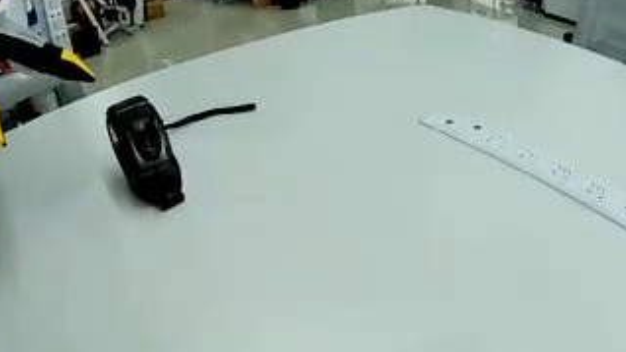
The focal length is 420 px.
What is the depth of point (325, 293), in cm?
27.4
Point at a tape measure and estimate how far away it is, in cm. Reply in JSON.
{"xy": [144, 154], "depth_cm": 34.6}
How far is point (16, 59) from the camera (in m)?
0.353
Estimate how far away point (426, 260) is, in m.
0.288
